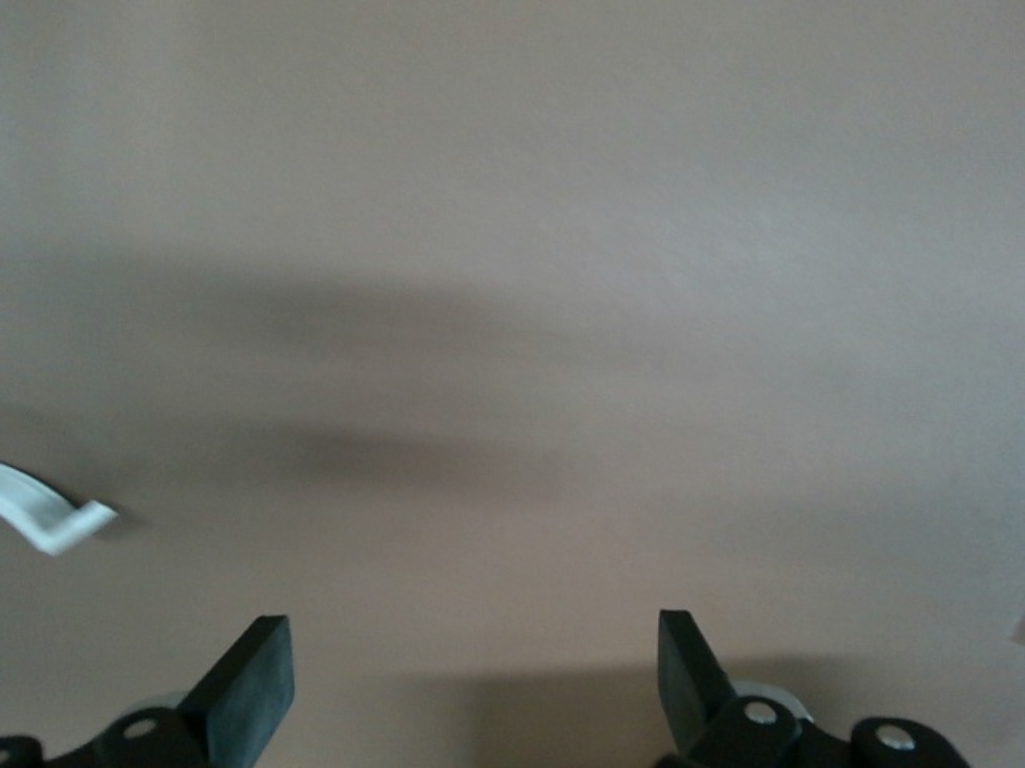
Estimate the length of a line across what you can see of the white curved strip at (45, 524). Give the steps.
Physical span ≈ 3.1 cm
Edge pixels: (36, 548), (59, 492)
Span in pixels = √((59 − 36)² + (548 − 492)²) = 61 px
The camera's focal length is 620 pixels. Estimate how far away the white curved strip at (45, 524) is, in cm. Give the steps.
Depth = focal length × physical span / span in pixels = 620 × 3.1 / 61 = 31.5 cm
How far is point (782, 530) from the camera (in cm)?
36.6
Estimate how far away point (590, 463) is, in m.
0.35
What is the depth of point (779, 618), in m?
0.38
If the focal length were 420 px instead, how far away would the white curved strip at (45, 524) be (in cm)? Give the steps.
Depth = focal length × physical span / span in pixels = 420 × 3.1 / 61 = 21.3 cm
